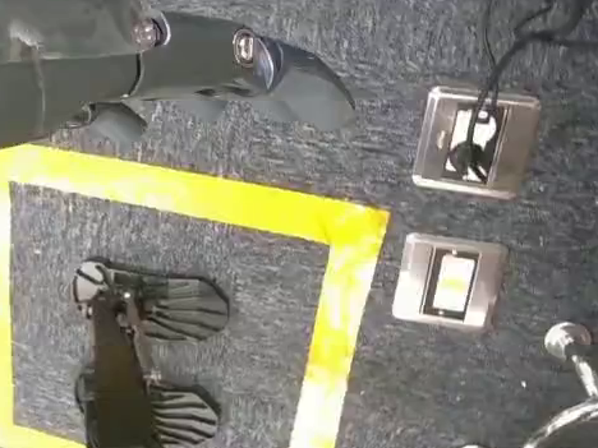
(1) How far does pixel (496, 323) lie from the point of view of this shot? No need to be exact.
Solution: Estimated at 0.64 m.
(2) How far does pixel (488, 364) lie from the point of view of this shot? No need to be exact.
Solution: Estimated at 0.66 m.
(3) How far does pixel (500, 262) lie from the point of view of this shot? No need to be exact.
Solution: Estimated at 0.62 m.
(4) How far does pixel (423, 24) lie from the point of view of this shot? No need to be exact.
Solution: Estimated at 0.56 m.
(5) How far does pixel (390, 273) lie from the point of view of this shot? No need to be exact.
Solution: Estimated at 0.64 m.
(6) How far does pixel (387, 59) lie from the point of view of this shot? No need to be exact.
Solution: Estimated at 0.58 m.
